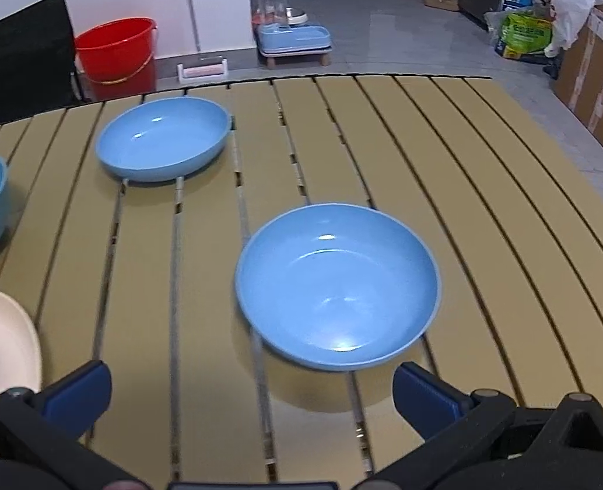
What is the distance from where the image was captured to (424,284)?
30.3cm

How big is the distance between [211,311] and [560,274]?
0.994ft

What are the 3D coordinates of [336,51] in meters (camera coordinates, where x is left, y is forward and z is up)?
(-0.176, 1.834, 0.879)

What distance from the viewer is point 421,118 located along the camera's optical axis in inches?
19.83

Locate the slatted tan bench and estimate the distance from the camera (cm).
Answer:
(514, 216), 38.9 cm

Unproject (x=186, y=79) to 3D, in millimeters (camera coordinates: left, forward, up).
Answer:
(443, 1595, 664)

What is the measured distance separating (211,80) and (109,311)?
150.1 centimetres

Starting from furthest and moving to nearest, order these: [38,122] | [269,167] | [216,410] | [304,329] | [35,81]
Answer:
[35,81], [38,122], [269,167], [304,329], [216,410]

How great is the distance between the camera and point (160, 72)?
1.625 meters

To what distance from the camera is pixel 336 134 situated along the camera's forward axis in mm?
471

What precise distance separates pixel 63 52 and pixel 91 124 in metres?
0.534

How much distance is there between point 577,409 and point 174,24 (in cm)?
177.2

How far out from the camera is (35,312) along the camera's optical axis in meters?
0.304

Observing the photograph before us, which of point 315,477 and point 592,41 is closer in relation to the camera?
point 315,477

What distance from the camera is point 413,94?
54.6 cm

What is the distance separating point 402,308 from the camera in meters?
0.306

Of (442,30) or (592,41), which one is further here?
(442,30)

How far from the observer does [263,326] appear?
27.4cm
